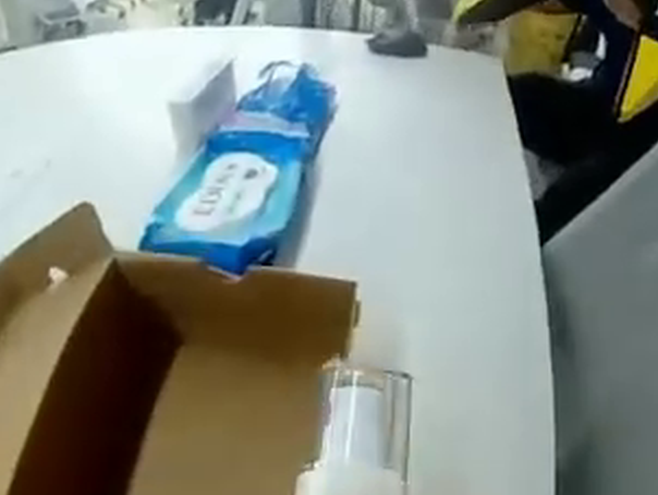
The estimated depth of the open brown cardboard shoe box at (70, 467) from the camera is 209 mm.
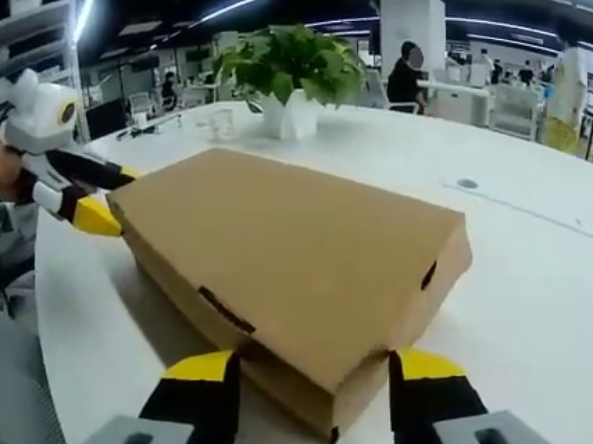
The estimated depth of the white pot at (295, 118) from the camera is 698 mm.
